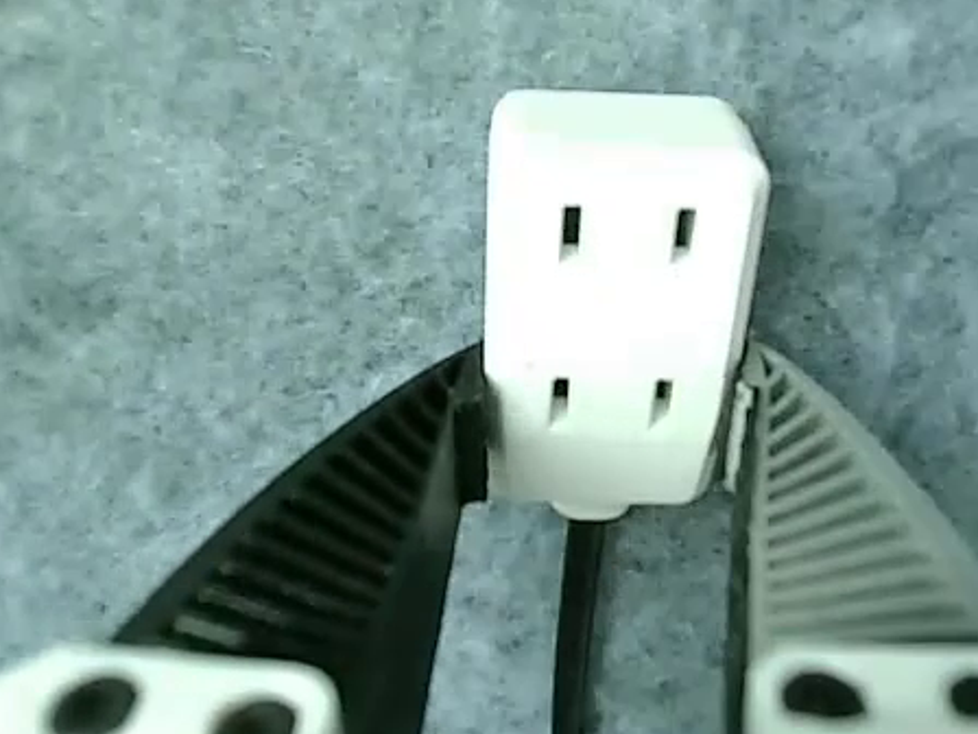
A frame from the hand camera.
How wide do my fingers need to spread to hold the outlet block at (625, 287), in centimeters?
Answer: About 3 cm, judging by the image.
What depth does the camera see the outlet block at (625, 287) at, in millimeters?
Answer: The outlet block at (625, 287) sits about 110 mm away.
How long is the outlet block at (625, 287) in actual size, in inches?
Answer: Around 2 in long.
